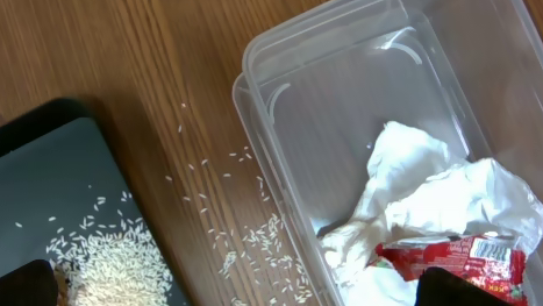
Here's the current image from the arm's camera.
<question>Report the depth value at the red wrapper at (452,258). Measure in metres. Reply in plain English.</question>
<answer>Relative to the camera, the red wrapper at (452,258) sits at a depth of 0.304m.</answer>
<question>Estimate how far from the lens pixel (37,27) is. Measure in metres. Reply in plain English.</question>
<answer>The depth of pixel (37,27) is 0.319m.</answer>
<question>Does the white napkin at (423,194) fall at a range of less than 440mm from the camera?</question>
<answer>Yep</answer>
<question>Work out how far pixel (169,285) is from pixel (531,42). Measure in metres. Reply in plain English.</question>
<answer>The 3D distance between pixel (169,285) and pixel (531,42) comes to 0.322m.</answer>
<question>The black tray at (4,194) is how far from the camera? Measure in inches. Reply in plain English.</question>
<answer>Measured from the camera, the black tray at (4,194) is 11.9in away.</answer>
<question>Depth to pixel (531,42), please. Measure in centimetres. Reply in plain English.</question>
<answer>The z-distance from the camera to pixel (531,42) is 25.9cm.</answer>
